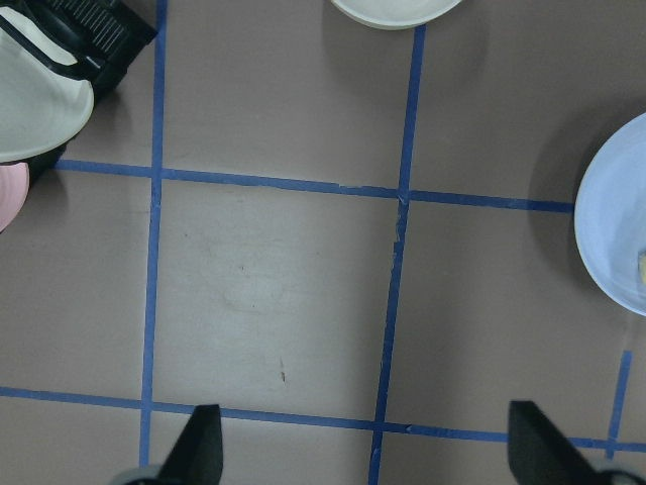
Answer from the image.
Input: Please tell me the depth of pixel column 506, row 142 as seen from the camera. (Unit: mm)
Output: 445
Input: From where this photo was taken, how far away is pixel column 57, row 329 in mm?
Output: 478
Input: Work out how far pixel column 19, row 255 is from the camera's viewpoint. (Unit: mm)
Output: 468
